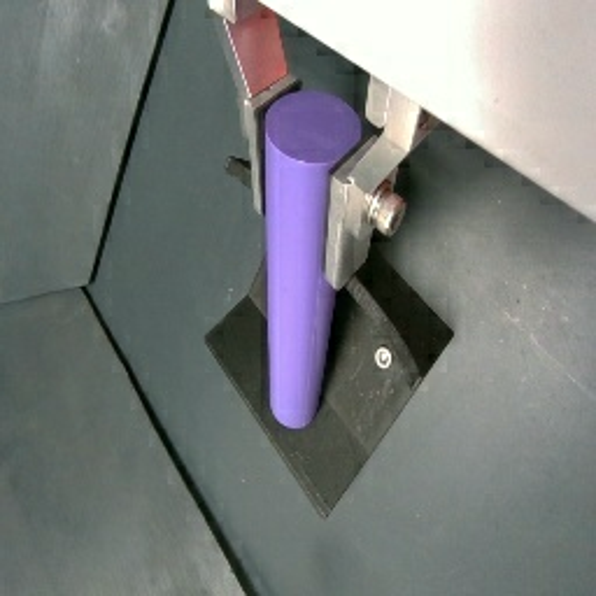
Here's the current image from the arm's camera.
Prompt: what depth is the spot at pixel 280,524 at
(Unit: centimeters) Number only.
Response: 27.9

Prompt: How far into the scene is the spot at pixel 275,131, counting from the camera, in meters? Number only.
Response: 0.121

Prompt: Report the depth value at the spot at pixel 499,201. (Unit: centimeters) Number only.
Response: 18.5

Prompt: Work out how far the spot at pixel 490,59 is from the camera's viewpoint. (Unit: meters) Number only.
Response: 0.062

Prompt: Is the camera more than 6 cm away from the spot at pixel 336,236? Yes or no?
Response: Yes

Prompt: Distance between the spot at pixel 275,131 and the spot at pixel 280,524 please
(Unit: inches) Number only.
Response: 9.2

